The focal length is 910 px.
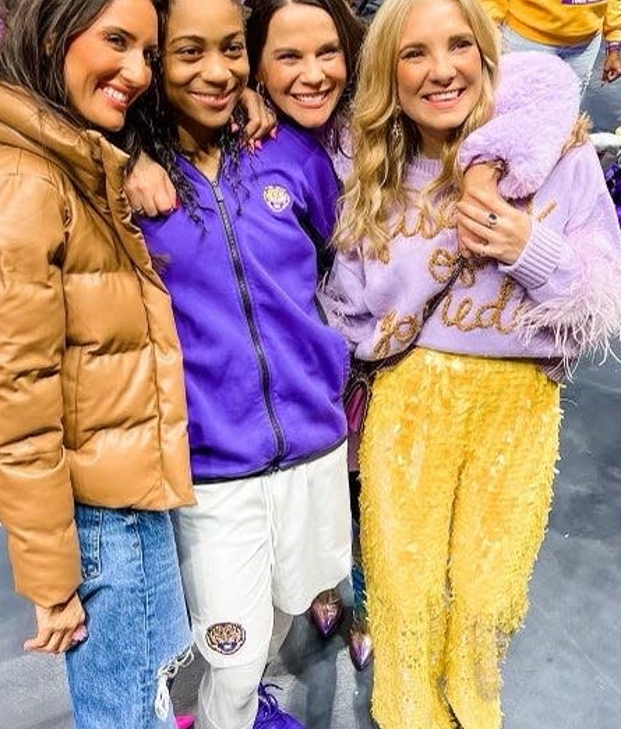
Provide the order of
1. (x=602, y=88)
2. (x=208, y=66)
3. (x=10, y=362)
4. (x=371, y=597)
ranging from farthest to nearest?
(x=602, y=88) → (x=371, y=597) → (x=208, y=66) → (x=10, y=362)

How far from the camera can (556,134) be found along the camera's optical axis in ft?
4.86

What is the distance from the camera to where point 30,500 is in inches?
50.1

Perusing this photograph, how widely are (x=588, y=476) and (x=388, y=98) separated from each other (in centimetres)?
175

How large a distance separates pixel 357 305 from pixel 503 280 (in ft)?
0.89

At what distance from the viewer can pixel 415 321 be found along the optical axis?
1637mm

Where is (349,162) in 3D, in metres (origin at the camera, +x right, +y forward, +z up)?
(0.07, 1.68, 0.37)

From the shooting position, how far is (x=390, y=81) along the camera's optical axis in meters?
1.55

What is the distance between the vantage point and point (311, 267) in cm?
162

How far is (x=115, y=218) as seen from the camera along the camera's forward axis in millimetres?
1282

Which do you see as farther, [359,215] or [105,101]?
[359,215]

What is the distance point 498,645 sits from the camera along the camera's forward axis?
1974mm

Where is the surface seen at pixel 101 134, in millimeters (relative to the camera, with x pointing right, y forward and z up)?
(-295, 1280, 324)

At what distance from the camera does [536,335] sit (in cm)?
160

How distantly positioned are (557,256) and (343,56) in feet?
1.72

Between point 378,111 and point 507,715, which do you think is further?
point 507,715

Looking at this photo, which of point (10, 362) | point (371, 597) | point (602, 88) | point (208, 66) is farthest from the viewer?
point (602, 88)

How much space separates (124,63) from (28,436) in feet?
1.76

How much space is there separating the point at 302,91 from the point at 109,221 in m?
0.48

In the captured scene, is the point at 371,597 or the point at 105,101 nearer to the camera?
the point at 105,101

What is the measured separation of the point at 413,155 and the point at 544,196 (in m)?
0.25

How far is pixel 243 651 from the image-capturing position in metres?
1.66

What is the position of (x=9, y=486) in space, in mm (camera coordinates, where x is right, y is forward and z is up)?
(-427, 1271, -173)
